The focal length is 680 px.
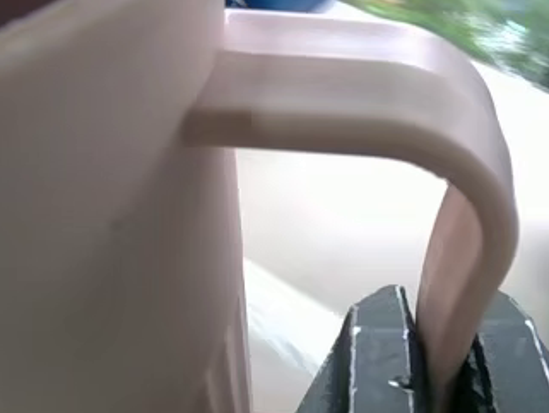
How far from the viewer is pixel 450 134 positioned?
6.2cm

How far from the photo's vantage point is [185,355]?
0.08 metres

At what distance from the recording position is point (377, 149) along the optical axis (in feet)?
0.21

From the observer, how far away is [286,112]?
6.4cm

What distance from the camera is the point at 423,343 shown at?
0.07 m

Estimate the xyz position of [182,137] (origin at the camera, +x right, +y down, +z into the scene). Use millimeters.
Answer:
(-9, -7, 67)

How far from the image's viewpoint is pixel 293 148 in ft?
0.21

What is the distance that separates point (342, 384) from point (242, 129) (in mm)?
28

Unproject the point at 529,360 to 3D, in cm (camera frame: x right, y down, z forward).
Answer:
(2.7, 1.6, 6.9)

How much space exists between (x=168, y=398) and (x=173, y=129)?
3.6 centimetres

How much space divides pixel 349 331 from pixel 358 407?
0.01 m

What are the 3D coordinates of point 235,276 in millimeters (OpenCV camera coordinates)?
(-5, 9, 89)

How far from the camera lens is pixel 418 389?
0.219 feet

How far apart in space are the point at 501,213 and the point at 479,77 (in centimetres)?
1.8

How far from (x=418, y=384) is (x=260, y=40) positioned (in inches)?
1.54

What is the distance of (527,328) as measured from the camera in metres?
0.07

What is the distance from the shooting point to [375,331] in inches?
2.95
